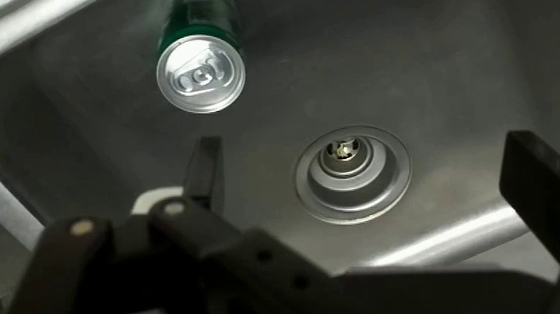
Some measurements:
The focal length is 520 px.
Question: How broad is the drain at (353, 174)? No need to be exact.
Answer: 0.11 meters.

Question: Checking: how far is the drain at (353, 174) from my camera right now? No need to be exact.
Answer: 0.51 meters.

